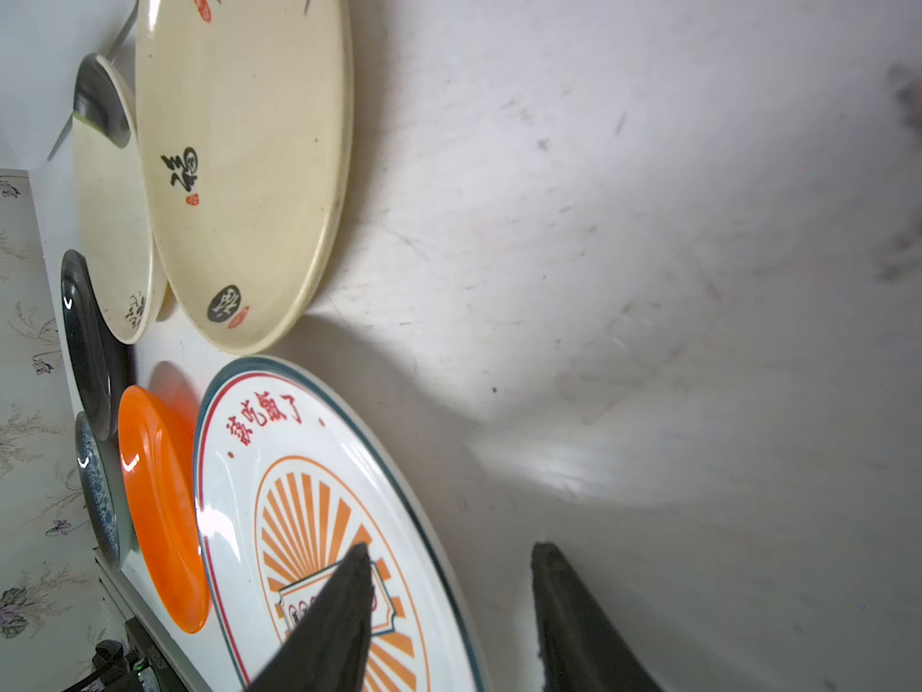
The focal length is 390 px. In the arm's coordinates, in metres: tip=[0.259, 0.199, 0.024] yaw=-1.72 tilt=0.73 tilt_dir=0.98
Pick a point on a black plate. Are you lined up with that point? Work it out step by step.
Black plate: pixel (85, 348)
Where the gripper would land if lowered vertically: (443, 563)
Gap right in the picture ~ -0.433 m
Gap up in the picture ~ -0.002 m
Picture right, in the arm's axes = (cos(yaw), sin(yaw)) = (cos(-1.72), sin(-1.72)) = (-0.149, -0.989)
Picture up, in the arm's axes = (-sin(yaw), cos(yaw)) = (0.989, -0.149)
Move = gap right * picture right + gap up * picture up = -0.433 * (-0.149, -0.989) + (-0.002) * (0.989, -0.149) = (0.063, 0.429) m
New position = tip + move = (0.259, 0.199) + (0.063, 0.429) = (0.322, 0.628) m
Length of the move = sqrt(0.063**2 + 0.429**2) = 0.434 m
Lined up (within 0.02 m)? 0.434 >= 0.02, so no
